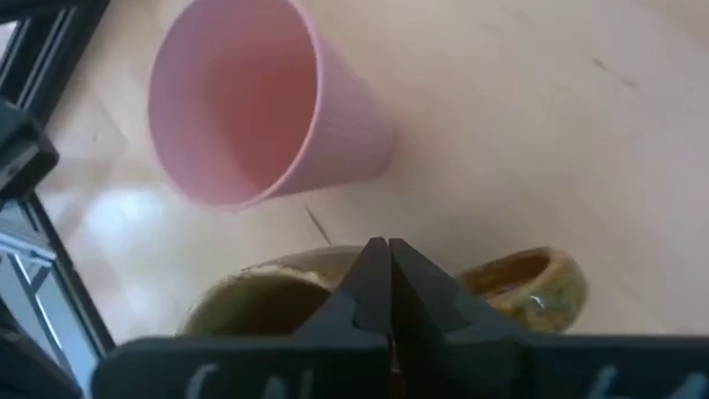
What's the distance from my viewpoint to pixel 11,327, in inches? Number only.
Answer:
6.0
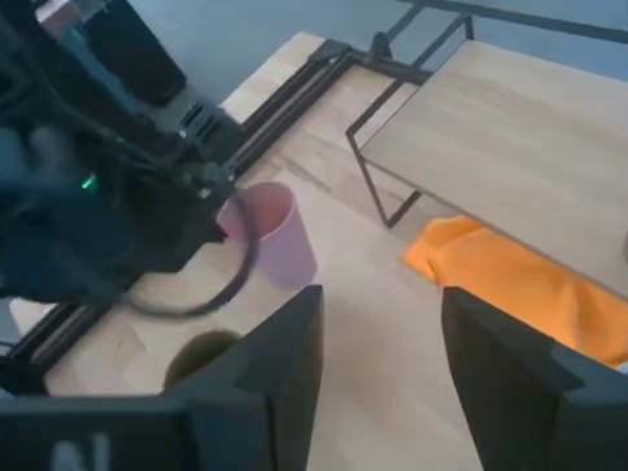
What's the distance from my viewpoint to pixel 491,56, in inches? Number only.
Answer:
17.9
